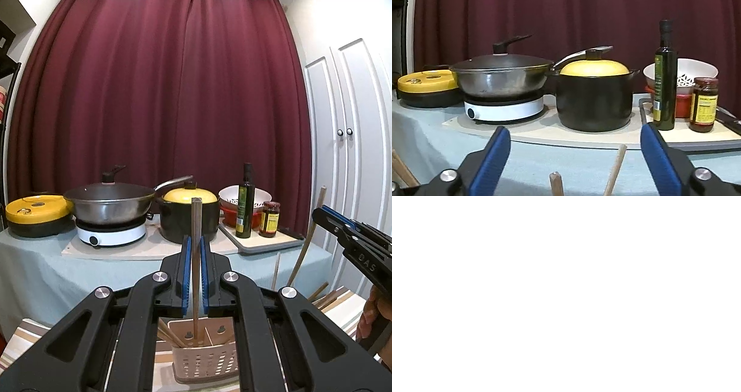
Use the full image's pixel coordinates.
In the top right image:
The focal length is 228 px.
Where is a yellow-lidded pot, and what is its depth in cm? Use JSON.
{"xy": [594, 96], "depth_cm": 55.1}
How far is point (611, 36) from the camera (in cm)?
89.3
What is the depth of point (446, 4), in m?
1.02
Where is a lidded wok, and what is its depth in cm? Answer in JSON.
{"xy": [502, 77], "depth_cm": 56.2}
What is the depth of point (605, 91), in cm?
54.9
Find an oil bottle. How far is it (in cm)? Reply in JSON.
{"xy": [665, 77], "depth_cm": 50.5}
